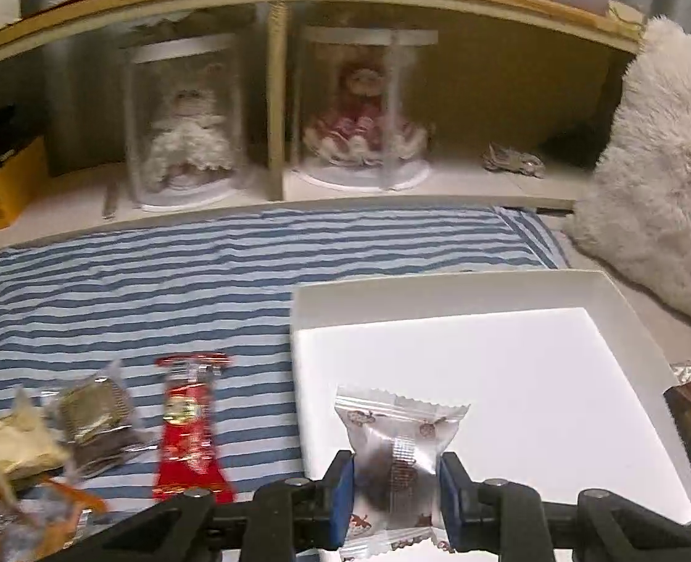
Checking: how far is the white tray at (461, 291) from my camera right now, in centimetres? 42.5 centimetres from the camera.
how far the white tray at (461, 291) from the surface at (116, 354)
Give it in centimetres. About 32.6 centimetres, straight-line.
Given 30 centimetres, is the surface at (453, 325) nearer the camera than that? No.
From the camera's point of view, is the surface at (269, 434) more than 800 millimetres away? No.
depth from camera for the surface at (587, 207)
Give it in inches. Maybe 22.0 inches.
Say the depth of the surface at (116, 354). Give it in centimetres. About 38.2 centimetres.
